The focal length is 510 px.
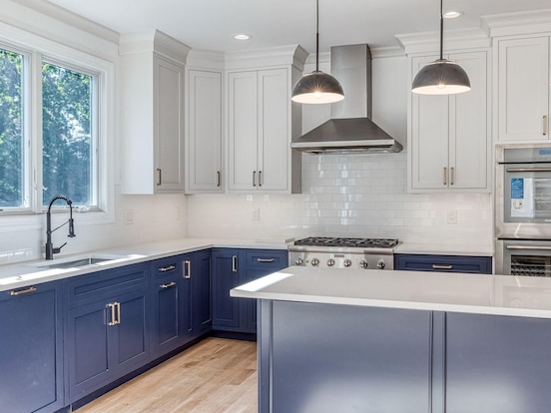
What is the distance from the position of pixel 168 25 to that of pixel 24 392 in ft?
9.05

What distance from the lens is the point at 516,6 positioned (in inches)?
139

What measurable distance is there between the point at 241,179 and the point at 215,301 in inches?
45.6

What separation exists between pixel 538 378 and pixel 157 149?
3.28m

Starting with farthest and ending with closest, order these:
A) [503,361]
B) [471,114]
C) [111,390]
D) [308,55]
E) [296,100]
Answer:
1. [308,55]
2. [471,114]
3. [111,390]
4. [296,100]
5. [503,361]

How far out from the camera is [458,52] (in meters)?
4.12

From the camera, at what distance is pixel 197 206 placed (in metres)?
5.29

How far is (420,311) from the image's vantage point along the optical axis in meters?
2.17

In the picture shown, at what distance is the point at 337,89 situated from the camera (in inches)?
100

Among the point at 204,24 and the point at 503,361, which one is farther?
the point at 204,24

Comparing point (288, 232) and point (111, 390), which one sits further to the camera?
point (288, 232)

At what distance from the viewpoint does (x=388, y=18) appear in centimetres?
379

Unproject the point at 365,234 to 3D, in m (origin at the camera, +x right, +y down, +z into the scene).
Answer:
(0.84, 0.26, 4.72)

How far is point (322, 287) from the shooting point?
2409 mm

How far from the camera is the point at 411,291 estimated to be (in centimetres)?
229

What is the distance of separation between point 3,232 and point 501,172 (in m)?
3.48

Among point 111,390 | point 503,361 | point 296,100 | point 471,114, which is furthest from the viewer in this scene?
point 471,114

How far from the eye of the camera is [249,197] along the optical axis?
511 cm

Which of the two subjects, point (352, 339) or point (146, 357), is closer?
point (352, 339)

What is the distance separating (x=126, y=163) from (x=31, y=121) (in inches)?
37.4

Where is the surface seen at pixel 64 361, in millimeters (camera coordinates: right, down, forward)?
(-1221, 898, 2973)

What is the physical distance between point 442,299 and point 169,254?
2.39m

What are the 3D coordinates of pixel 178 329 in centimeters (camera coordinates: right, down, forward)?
(-78, 99, 411)
